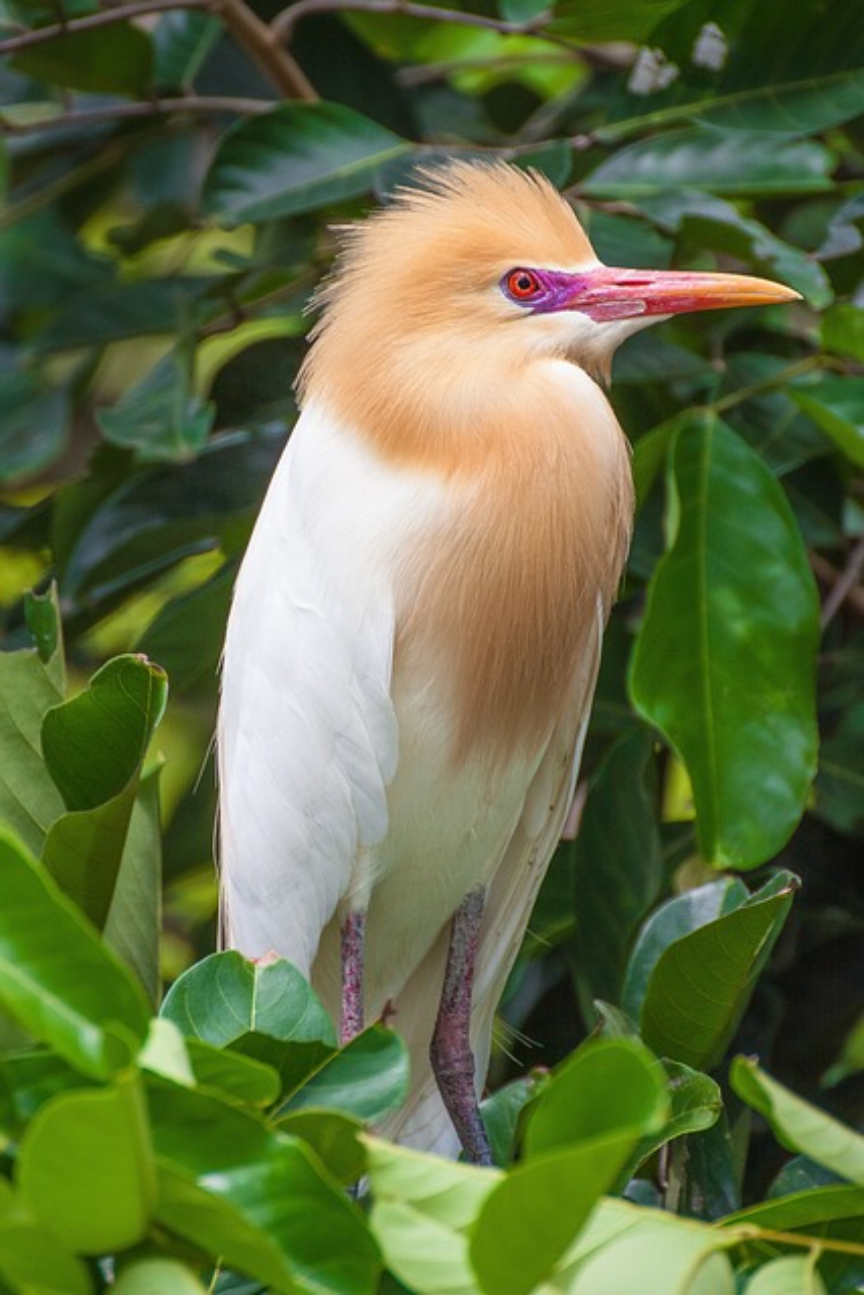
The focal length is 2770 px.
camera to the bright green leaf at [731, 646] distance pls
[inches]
It's roughly 38.0 in from the lens.

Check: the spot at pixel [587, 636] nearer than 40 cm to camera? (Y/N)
N

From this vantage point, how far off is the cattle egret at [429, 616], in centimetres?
The cattle egret at [429, 616] sits about 96.1 cm away.

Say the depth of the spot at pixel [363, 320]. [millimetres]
The spot at pixel [363, 320] sits about 969 mm away.

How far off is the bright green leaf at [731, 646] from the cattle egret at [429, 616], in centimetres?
Approximately 10.6 cm.

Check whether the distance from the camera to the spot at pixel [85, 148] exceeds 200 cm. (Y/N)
N

